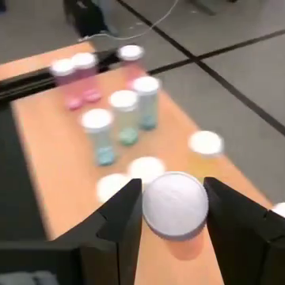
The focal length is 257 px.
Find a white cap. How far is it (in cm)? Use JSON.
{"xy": [175, 203], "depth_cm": 9.4}
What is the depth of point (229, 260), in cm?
7.8
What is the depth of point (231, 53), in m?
2.317
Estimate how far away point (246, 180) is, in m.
0.265
